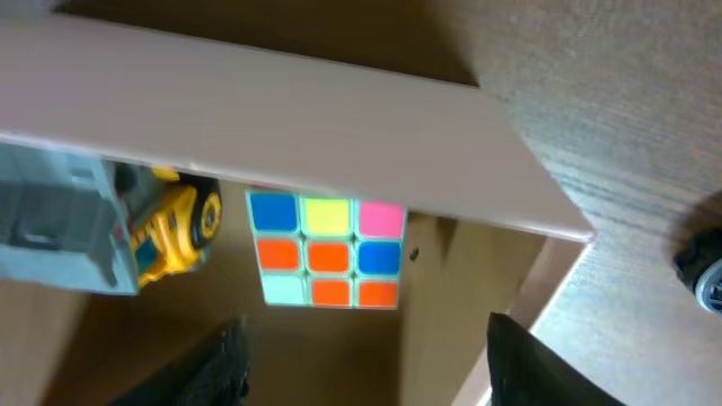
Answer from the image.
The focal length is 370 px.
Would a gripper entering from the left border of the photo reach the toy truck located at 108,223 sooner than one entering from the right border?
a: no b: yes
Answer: b
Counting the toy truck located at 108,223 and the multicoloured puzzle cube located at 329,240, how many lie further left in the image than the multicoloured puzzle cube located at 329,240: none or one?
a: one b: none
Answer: a
